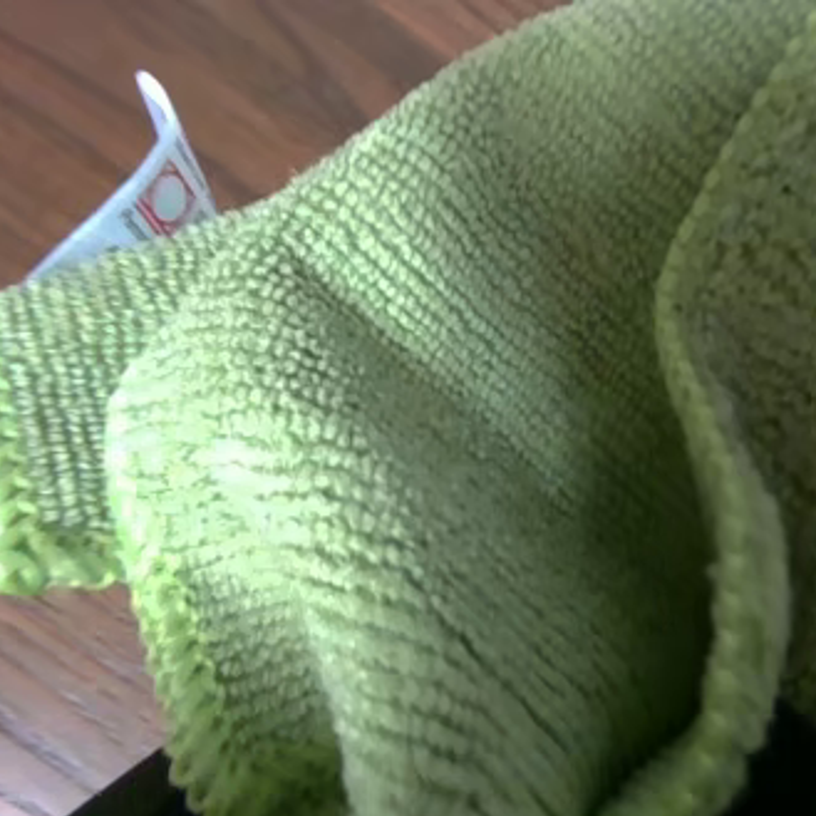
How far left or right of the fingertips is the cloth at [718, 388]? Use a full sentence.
The sideways correction needed to align the end effector with the cloth at [718, 388] is 0.9 in right.
